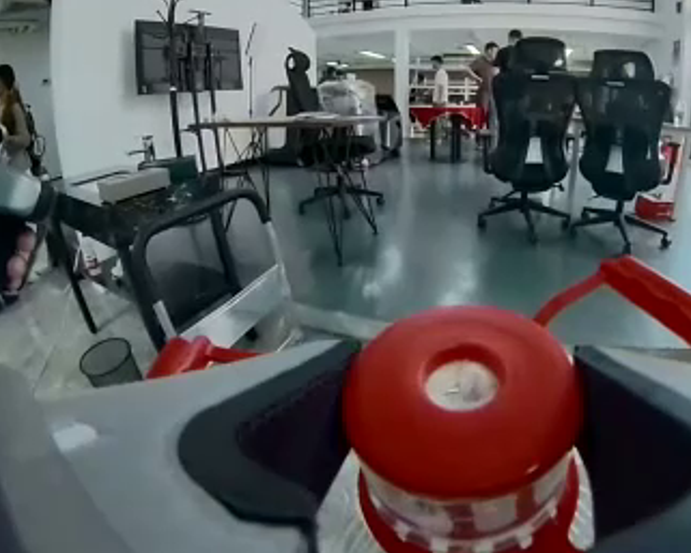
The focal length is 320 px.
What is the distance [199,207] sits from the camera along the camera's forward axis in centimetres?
101.9

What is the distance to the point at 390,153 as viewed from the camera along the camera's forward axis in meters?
4.410

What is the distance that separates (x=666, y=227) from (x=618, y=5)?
550.8 centimetres

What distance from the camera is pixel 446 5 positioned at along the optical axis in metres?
4.617

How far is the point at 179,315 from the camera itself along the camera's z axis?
4.723 feet

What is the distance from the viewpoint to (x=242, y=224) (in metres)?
2.508

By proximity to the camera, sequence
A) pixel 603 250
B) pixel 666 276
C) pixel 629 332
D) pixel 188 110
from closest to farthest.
pixel 629 332 < pixel 666 276 < pixel 603 250 < pixel 188 110

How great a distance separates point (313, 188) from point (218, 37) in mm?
1999

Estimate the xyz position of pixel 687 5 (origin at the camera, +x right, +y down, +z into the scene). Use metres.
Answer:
(4.902, -3.965, 1.886)

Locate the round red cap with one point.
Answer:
[463,401]

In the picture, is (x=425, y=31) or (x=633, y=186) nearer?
(x=633, y=186)

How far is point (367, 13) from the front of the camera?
5.432m

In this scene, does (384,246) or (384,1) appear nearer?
(384,246)

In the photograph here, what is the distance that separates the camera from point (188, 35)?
109.56 inches

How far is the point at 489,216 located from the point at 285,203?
169.2 cm

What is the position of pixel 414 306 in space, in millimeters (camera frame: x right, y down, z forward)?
(284, 133, 1392)

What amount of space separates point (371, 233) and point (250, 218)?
1.055 m

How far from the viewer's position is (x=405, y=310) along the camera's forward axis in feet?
4.509
